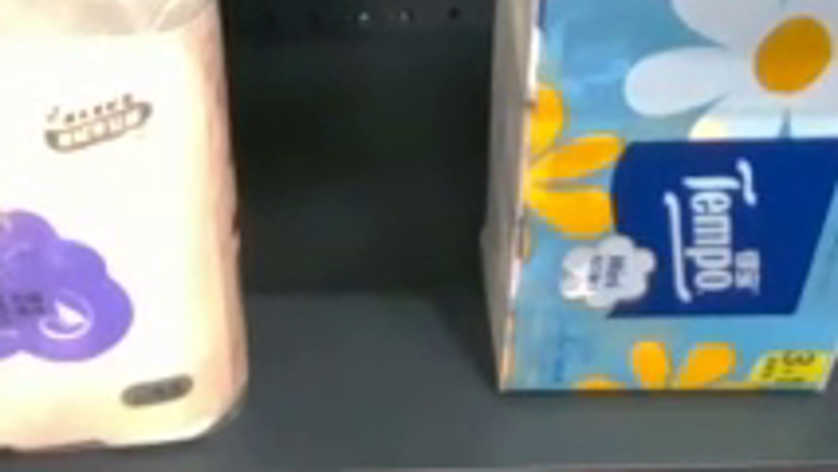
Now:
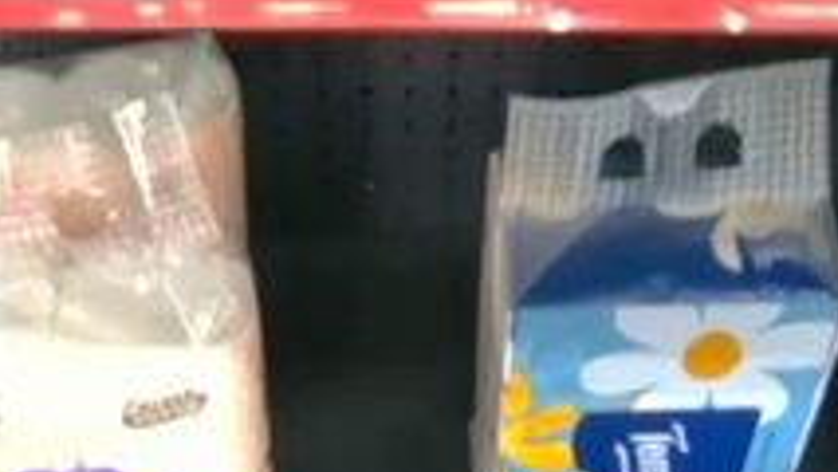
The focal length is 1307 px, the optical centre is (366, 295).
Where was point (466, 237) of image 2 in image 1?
[475, 38]
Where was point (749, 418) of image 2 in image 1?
[834, 153]
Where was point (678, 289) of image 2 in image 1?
out of view
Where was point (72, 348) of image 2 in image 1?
out of view
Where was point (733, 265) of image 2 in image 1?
out of view
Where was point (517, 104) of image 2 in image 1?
out of view
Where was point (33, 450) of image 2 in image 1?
out of view
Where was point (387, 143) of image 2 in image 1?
out of view
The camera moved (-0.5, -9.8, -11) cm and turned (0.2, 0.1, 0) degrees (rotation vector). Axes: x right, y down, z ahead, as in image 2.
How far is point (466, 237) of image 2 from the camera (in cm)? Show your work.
Match in image 1: (475, 38)
Lens distortion: small
Without the rotation = (475, 38) rotated by (-0.2, -0.1, 0) degrees = (473, 43)
Parallax in y = 43 - 237 = -194 px
Pixels from centre = 43 - 295 = -252 px
Depth = (focal length × move down - pixels from centre × move ahead) / parallax = (1307 × (-9.8) - (-252) × (-11)) / (-194) = (-12808.6 - 2772) / (-194) = -15580.6 / (-194) = 80.3 cm
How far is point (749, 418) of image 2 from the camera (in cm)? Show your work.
Match in image 1: (834, 153)
Lens distortion: small
Without the rotation = (834, 153) rotated by (-0.2, -0.1, 0) degrees = (831, 158)
Parallax in y = 158 - 418 = -260 px
Pixels from centre = 158 - 295 = -137 px
Depth = (focal length × move down - pixels from centre × move ahead) / parallax = (1307 × (-9.8) - (-137) × (-11)) / (-260) = (-12808.6 - 1507) / (-260) = -14315.6 / (-260) = 55.1 cm
